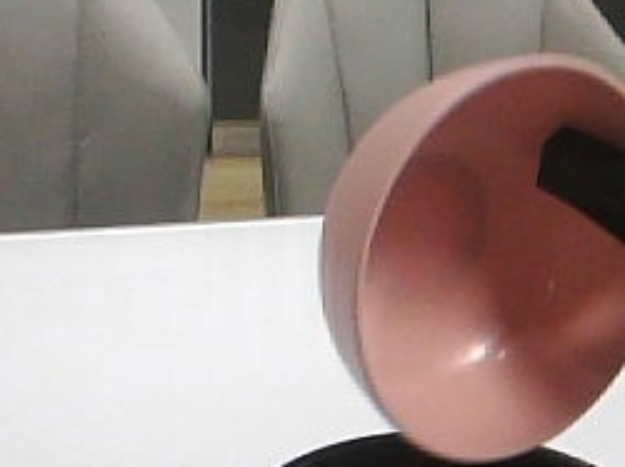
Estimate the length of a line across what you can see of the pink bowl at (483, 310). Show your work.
Physical span ≈ 12.9 cm
Edges: (482, 461), (498, 62)
Apparent span = sqrt((498 - 482)^2 + (461 - 62)^2) = 399 px
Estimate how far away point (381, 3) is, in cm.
140.1
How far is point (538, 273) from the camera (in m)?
0.444
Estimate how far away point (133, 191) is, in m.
1.299
